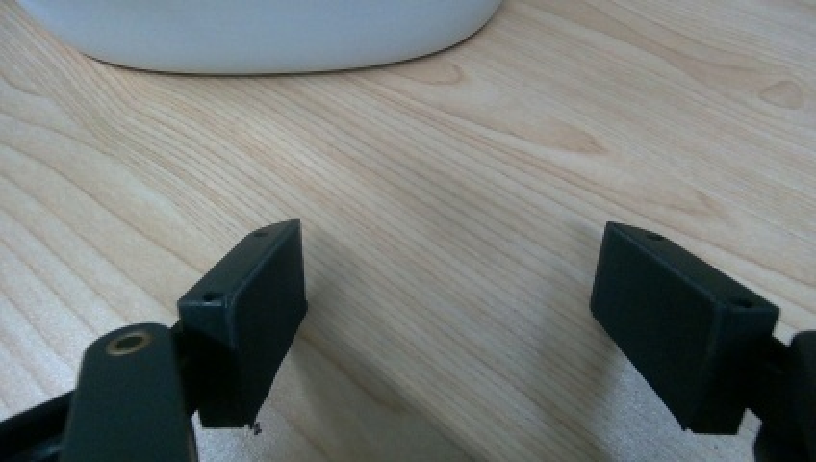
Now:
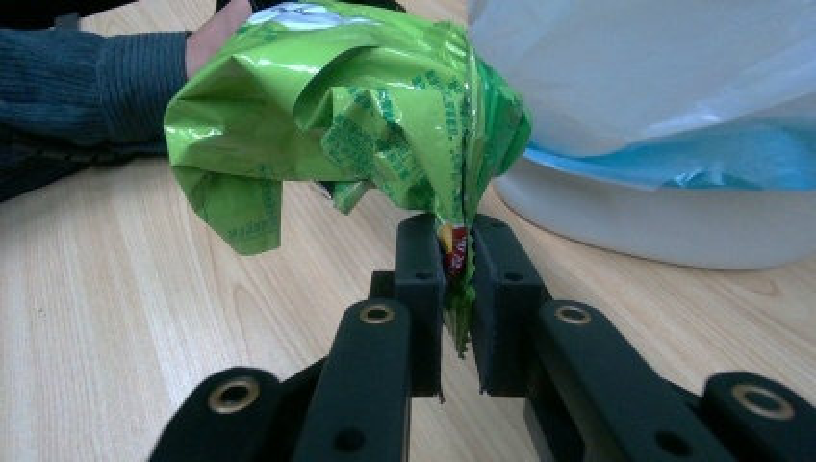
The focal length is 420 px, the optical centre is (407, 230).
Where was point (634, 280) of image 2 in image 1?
[261, 107]
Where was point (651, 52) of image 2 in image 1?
out of view
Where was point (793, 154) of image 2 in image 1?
out of view
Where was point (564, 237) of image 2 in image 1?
[162, 74]
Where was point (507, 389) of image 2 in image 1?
on the gripper
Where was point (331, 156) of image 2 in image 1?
out of view
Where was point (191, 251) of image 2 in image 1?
out of view
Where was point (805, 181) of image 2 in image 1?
out of view
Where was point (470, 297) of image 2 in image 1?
moved
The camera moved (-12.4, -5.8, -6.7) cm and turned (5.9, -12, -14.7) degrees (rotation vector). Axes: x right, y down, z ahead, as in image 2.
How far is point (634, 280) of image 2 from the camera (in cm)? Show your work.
In image 1: (261, 107)
Lens distortion: small
Without the rotation = (261, 107) rotated by (-5.9, 12, 14.7) degrees = (384, 137)
Shift in x = 384 - 634 = -250 px
Pixels from centre = 384 - 407 = -23 px
Depth = (focal length * move right - pixels from centre * move ahead) / shift = (420 * (-12.4) - (-23) * (-6.7)) / (-250) = (-5208 - 154.1) / (-250) = -5362.1 / (-250) = 21.4 cm
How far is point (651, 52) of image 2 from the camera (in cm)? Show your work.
In image 1: out of view, so can't triangulate
Depth by eye ~ 11.8 cm
